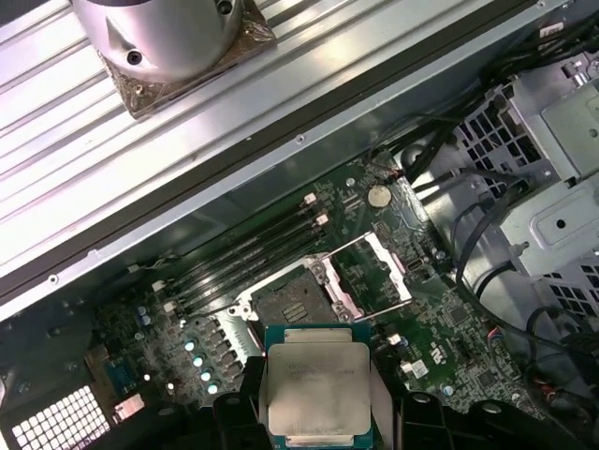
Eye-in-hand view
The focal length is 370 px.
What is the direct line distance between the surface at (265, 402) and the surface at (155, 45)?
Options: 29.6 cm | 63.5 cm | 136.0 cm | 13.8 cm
29.6 cm
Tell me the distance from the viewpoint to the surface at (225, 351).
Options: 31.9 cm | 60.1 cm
31.9 cm
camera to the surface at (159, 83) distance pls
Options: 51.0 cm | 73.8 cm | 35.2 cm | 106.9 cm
35.2 cm
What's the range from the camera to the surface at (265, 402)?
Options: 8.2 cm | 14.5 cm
14.5 cm
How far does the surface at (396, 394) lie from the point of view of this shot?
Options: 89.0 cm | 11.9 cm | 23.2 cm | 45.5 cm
11.9 cm
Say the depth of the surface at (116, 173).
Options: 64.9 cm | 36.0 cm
36.0 cm
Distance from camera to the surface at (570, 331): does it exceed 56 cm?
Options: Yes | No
No
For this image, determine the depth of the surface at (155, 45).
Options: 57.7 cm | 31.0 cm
31.0 cm
